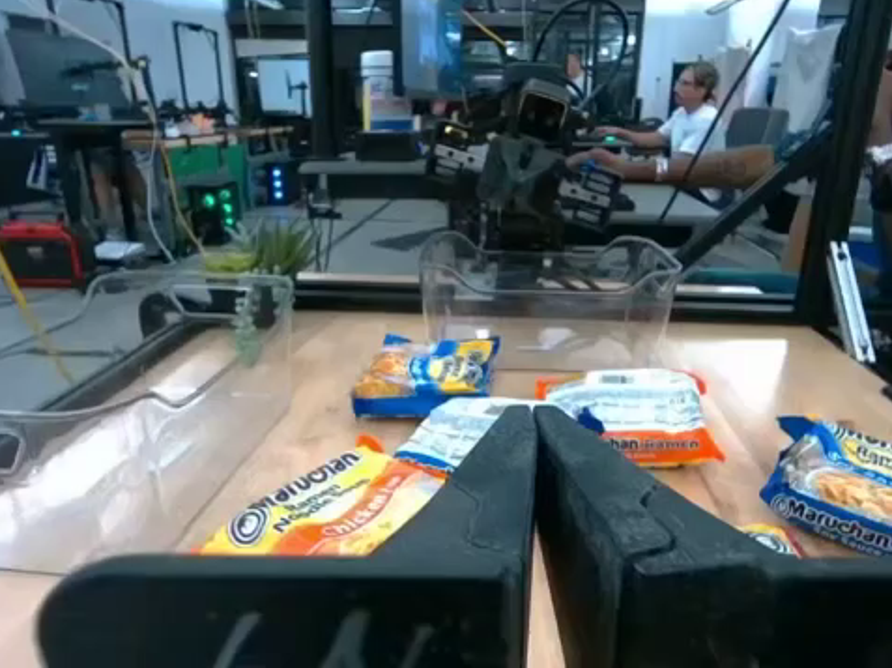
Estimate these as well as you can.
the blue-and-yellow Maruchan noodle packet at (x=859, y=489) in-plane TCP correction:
22cm right, then 15cm down
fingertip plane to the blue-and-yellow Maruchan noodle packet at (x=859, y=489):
21cm
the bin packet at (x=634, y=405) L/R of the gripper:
right
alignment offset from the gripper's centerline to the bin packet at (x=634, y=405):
10cm right, then 15cm down
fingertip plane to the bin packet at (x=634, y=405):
31cm
